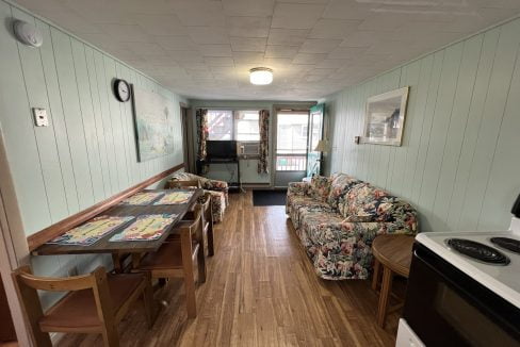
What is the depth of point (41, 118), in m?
1.438
